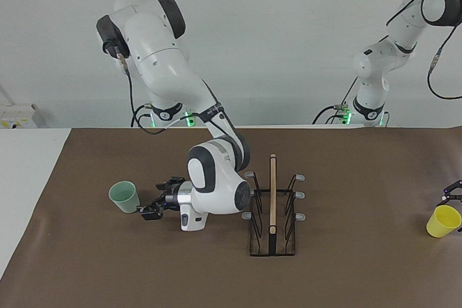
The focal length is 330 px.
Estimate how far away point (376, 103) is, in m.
1.27
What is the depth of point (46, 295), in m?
0.86
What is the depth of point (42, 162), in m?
1.13
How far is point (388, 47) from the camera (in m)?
1.10
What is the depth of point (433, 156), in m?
1.18
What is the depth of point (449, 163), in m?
1.17
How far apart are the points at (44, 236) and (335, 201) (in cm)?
89.1
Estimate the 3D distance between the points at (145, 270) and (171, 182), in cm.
25.7
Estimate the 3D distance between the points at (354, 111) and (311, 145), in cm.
29.0
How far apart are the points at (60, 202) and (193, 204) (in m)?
0.53
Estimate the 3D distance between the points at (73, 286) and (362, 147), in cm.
102.1
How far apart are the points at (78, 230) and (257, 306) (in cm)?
58.6
